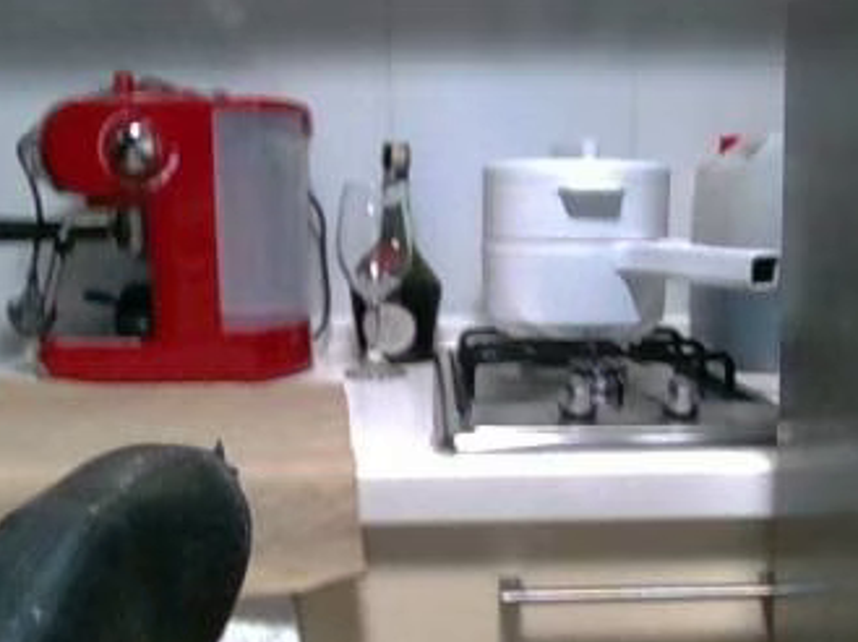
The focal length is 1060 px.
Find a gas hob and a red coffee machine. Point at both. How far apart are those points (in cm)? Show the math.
Gas hob: at (546, 400), depth ≈ 80.4 cm
Red coffee machine: at (189, 178), depth ≈ 92.0 cm
Gap in the image plane ≈ 35.8 cm
Depth gap = 92.0 − 80.4 = 11.6 cm
Total distance = √(gap in the image plane² + depth gap²) = √(35.8² + 11.6²) = 37.6 cm
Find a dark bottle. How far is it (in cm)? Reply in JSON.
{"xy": [408, 322], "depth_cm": 104.5}
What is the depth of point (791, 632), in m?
0.637
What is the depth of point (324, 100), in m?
1.120
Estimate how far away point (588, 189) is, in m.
0.913
